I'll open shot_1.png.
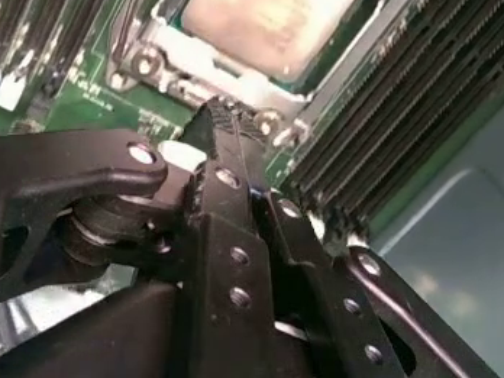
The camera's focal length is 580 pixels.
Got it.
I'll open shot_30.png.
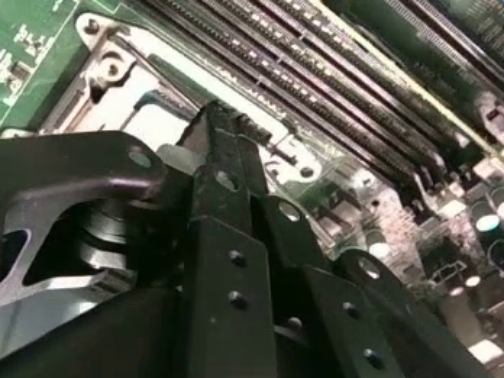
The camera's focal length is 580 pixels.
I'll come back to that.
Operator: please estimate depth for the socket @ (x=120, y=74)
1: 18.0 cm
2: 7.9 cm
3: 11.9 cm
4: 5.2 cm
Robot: 1
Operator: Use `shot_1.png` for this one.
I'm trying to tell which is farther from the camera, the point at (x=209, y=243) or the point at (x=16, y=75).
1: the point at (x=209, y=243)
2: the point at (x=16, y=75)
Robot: 2
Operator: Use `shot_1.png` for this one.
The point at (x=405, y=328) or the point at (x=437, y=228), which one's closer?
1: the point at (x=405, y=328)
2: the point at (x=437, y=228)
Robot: 1
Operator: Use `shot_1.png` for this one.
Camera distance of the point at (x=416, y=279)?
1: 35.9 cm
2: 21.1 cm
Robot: 2
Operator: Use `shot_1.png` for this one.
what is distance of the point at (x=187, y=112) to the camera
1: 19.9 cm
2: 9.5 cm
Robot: 1
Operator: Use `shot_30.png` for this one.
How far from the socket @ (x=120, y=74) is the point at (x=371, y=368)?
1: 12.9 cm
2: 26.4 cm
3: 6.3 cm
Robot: 1
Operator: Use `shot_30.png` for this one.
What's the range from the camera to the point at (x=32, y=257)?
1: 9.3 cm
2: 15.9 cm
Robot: 1
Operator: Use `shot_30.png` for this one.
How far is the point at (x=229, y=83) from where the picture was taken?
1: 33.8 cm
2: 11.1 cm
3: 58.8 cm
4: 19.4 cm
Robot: 4
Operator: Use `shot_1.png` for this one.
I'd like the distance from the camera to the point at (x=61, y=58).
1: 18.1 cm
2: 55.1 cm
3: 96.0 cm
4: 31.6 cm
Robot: 1
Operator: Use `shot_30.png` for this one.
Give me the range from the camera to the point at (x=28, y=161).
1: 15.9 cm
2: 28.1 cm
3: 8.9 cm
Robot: 3
